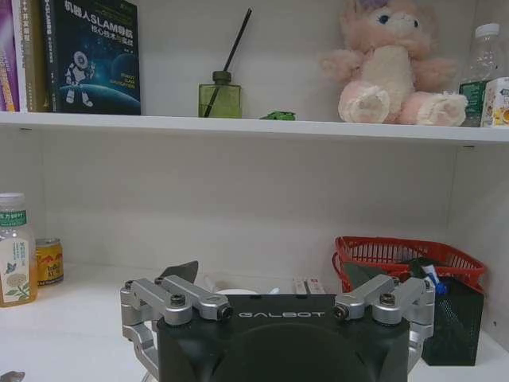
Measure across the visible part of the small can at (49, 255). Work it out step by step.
Actual span ≈ 9.3 cm
Opposite edges: (48, 239), (51, 283)
Span in pixels = √((51 − 48)² + (283 − 239)²) = 44 px
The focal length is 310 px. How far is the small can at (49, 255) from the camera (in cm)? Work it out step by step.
Depth = focal length × actual span / span in pixels = 310 × 9.3 / 44 = 65.5 cm
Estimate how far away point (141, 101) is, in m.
0.716
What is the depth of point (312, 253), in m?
0.733
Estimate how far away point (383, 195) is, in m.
0.701
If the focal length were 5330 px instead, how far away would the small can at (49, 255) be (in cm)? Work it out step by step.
Depth = focal length × actual span / span in pixels = 5330 × 9.3 / 44 = 1126.6 cm
